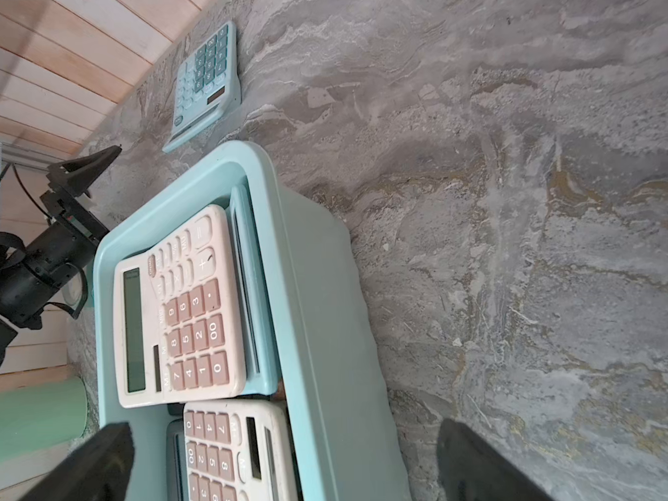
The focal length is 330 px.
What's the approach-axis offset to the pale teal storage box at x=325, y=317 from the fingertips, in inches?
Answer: 4.0
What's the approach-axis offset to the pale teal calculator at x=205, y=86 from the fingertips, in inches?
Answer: 16.2
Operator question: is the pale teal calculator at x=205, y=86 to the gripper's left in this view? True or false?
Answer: true
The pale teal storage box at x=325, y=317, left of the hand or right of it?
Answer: right
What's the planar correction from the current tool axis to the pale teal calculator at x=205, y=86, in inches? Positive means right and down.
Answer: -4.3, -2.9
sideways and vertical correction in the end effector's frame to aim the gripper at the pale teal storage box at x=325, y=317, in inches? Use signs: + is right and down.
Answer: 0.8, 1.5
